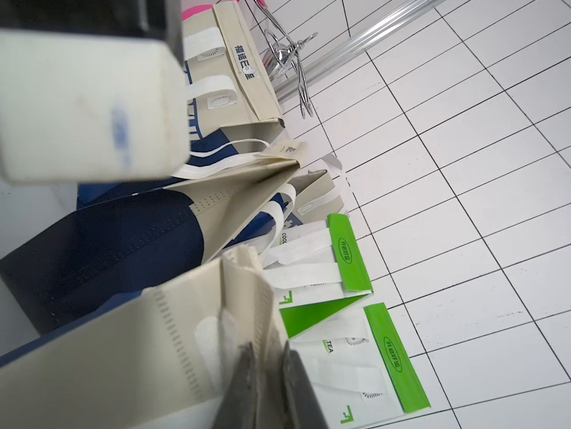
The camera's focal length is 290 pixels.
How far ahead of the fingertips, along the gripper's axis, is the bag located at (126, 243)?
about 126mm
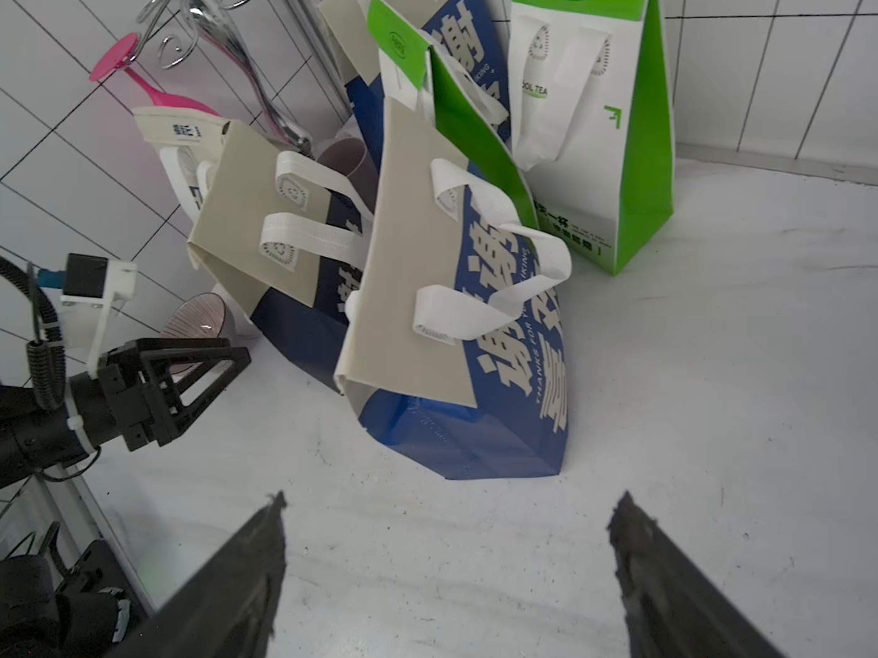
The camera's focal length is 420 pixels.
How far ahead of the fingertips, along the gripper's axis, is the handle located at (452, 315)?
about 145mm
